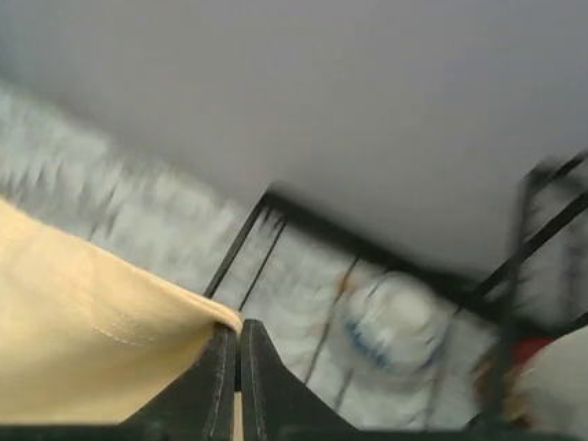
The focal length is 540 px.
Can you tell how far the spot at pixel (302, 25) is from the camera? Tell me briefly.
49.7 cm, roughly.
the spot at pixel (563, 48) further from lens than the spot at pixel (73, 8)
No
what is distance of the spot at pixel (167, 208) to the camera
Answer in a sentence.
The depth is 60.2 cm.
Could you check which is nearer to the camera, the spot at pixel (580, 367) or the spot at pixel (482, 385)? Answer in a sentence.
The closer one is the spot at pixel (580, 367).
Depth of the spot at pixel (274, 241) from the viewer? Answer in a sentence.
I'd estimate 60.0 cm.
Please estimate how far the spot at pixel (580, 367) lies from the spot at pixel (274, 241). Tell me briefly.
roughly 36.2 cm
